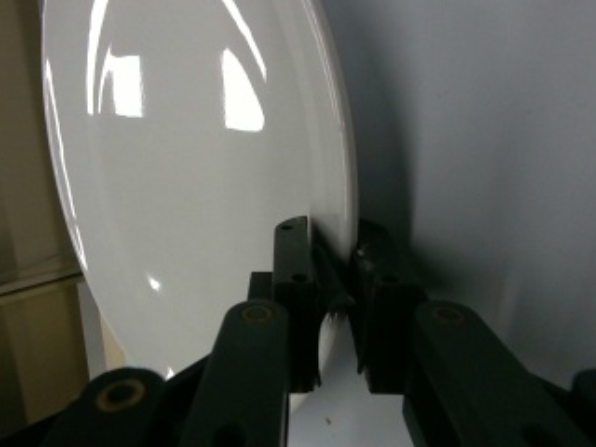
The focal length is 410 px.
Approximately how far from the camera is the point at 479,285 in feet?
0.303

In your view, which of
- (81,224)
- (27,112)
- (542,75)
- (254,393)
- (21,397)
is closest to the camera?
(254,393)

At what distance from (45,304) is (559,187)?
5.154 ft

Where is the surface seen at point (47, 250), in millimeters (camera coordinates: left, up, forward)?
(812, -87, 1296)

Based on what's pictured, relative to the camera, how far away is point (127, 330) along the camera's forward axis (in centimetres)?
22.6

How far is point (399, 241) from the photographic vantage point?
0.304 feet

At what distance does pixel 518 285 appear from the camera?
8.7cm

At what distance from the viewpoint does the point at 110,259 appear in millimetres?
232

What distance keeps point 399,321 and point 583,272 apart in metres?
0.037

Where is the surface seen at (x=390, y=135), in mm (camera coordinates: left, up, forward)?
(-23, 22, 101)

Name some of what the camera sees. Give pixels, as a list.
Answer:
- plate (198, 168)

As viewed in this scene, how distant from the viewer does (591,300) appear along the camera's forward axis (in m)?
0.078

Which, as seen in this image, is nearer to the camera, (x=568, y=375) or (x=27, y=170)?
(x=568, y=375)

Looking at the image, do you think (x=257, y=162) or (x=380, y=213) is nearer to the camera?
(x=380, y=213)

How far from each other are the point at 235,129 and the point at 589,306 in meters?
0.108

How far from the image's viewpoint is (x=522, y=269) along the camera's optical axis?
0.085 m

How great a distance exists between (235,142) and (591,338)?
0.110 meters

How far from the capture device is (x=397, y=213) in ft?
0.327
